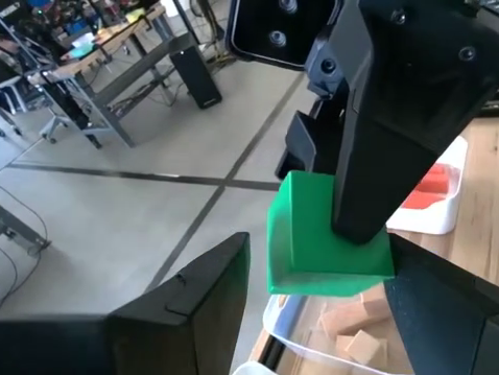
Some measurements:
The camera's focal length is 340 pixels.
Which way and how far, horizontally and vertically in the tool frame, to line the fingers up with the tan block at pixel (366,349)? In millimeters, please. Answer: 77 millimeters to the right / 242 millimeters down
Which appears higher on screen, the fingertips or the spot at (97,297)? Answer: the fingertips
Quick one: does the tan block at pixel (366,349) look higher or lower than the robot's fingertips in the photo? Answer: lower
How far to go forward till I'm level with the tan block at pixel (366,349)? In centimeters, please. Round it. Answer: 20 centimeters
